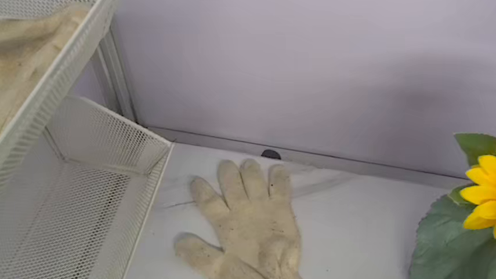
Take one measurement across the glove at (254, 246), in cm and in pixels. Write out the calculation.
True span ≈ 14.3 cm
Edge pixels: (187, 264), (300, 234)
Span in pixels = √((300 − 187)² + (264 − 234)²) = 117 px
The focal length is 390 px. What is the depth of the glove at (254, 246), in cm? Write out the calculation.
Distance from the camera = focal length × true span / span in pixels = 390 × 14.3 / 117 = 47.7 cm
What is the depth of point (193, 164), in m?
0.568
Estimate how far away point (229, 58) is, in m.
0.499
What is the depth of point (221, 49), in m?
0.492
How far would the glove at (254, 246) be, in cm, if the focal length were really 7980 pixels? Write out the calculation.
Distance from the camera = focal length × true span / span in pixels = 7980 × 14.3 / 117 = 975.3 cm
